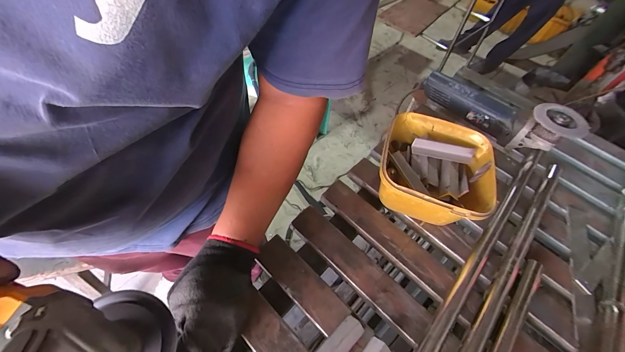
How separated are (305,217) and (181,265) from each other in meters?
0.68

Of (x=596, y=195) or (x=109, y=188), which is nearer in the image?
(x=109, y=188)

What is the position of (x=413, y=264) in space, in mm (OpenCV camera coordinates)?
(154, 135, 404)

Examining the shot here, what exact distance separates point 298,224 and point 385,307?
175 millimetres

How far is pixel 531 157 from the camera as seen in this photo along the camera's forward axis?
0.52 meters

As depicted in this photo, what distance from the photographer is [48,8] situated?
0.13m

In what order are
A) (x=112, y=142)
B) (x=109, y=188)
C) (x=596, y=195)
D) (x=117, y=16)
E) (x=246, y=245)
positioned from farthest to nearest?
1. (x=596, y=195)
2. (x=246, y=245)
3. (x=109, y=188)
4. (x=112, y=142)
5. (x=117, y=16)

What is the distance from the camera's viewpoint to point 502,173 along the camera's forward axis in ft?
1.69

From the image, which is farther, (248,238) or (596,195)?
(596,195)

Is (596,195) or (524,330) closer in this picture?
(524,330)

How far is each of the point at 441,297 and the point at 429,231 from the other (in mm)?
106

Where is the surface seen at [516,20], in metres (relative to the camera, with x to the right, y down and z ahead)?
(1.632, -1.241, 2.120)

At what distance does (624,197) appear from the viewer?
0.43 metres

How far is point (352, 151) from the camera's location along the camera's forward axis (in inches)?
66.24

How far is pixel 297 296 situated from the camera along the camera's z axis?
1.218ft

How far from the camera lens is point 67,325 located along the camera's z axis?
18.1 centimetres

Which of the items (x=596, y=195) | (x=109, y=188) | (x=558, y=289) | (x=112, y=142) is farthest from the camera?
(x=596, y=195)

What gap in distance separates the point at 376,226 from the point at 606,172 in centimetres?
50.0

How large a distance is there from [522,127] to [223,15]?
556 mm

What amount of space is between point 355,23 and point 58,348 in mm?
331

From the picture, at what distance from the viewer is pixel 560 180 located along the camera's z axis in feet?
1.67

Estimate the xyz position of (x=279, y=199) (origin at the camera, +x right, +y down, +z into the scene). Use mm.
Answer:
(-46, 34, 373)

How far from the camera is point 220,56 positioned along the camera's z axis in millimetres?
198
